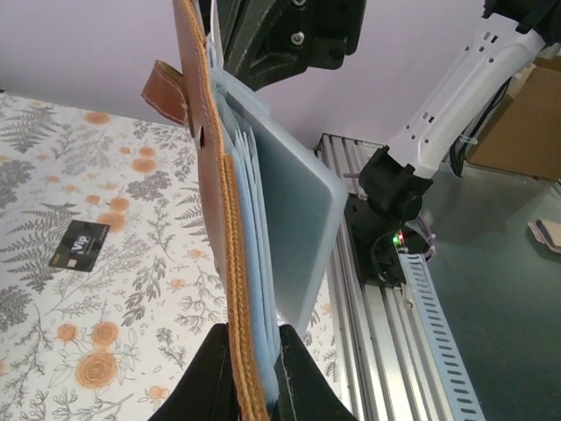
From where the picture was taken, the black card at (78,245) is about 478 millimeters away.
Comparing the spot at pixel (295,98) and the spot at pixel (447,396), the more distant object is the spot at pixel (295,98).
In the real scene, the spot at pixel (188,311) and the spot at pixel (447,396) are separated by 317 millimeters, point to point.
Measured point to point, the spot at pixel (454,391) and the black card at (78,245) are 498 millimeters apart.
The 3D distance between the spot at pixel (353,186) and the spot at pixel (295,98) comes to 228 millimeters.
